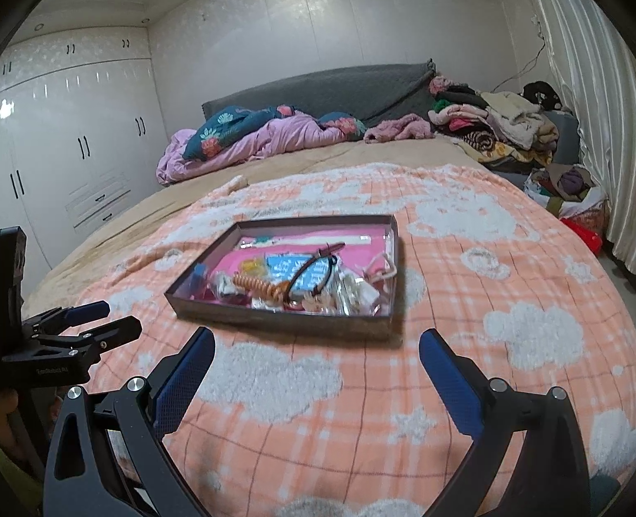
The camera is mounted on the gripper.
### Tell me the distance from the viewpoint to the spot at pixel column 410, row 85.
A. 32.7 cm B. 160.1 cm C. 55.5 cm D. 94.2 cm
B.

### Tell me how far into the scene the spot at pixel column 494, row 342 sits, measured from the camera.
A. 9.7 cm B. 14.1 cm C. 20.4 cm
C.

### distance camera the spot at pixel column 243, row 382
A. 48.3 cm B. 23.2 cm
B.

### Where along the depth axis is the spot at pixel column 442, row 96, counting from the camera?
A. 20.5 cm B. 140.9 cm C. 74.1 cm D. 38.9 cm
B.

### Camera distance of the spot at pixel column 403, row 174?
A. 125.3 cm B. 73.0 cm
B.

